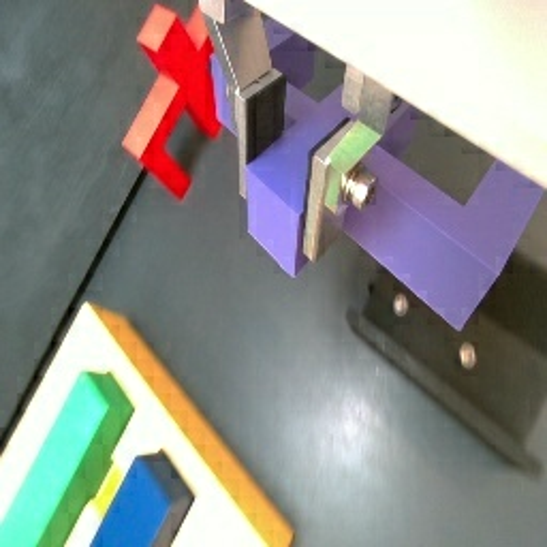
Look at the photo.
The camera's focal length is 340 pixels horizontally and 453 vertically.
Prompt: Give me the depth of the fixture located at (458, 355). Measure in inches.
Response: 9.3

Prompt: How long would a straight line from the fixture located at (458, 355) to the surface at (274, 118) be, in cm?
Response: 18.3

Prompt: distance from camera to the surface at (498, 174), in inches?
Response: 6.0

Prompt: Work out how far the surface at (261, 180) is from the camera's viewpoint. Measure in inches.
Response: 5.9

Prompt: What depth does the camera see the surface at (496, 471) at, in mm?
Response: 220

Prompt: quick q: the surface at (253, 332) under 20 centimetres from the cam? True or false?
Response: false

